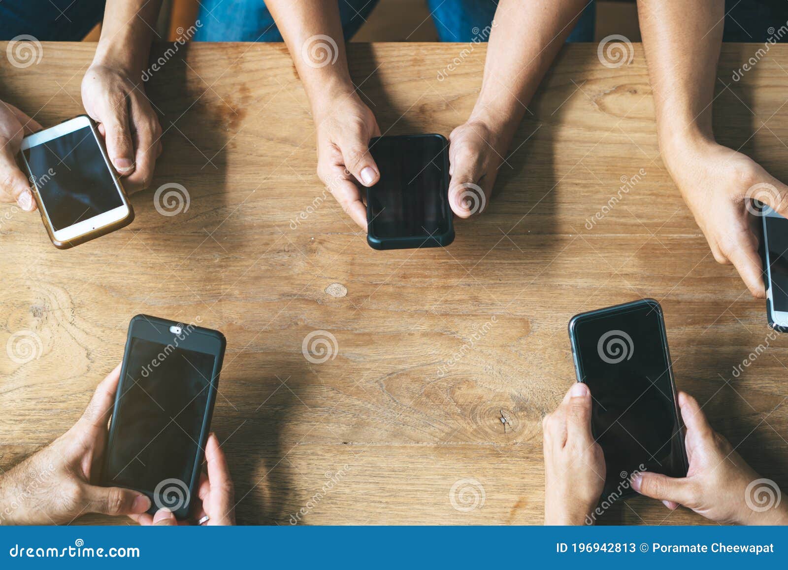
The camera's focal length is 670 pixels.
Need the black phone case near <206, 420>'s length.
around 0.159 m

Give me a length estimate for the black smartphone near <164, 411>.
around 0.159 m

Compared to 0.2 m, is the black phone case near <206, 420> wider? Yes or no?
no

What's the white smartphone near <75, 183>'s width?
around 0.071 m

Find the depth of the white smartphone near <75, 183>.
around 0.592 m

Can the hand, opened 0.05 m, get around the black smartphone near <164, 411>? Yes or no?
no

